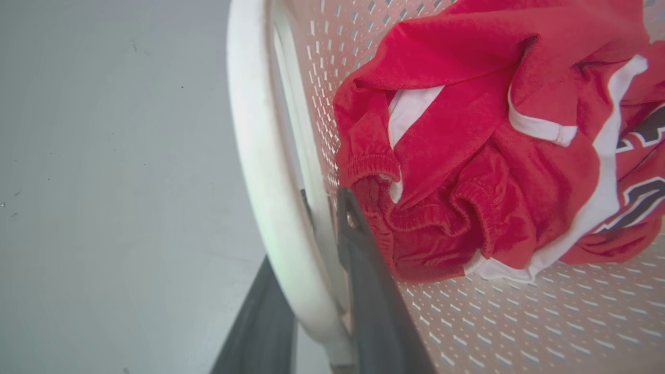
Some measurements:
Input: i need the depth for the spot at pixel x=440, y=62
A) 17.4 centimetres
B) 34.9 centimetres
Output: A) 17.4 centimetres
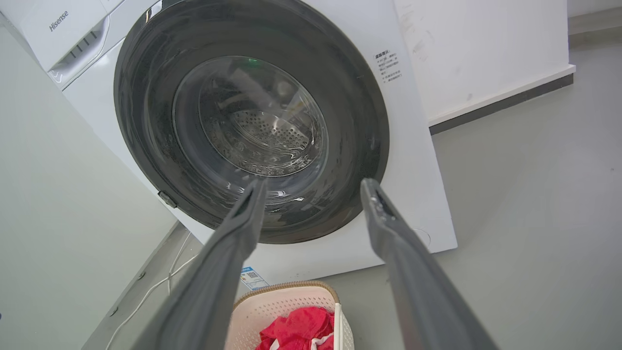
Input: i need the depth for the spot at pixel x=218, y=218
A) 54.4 centimetres
B) 35.7 centimetres
C) 82.9 centimetres
D) 23.4 centimetres
Output: A) 54.4 centimetres
